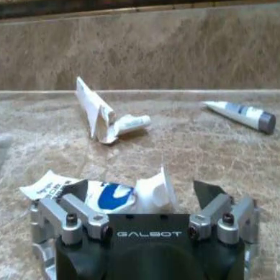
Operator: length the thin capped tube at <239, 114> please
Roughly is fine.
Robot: Probably 4 inches.
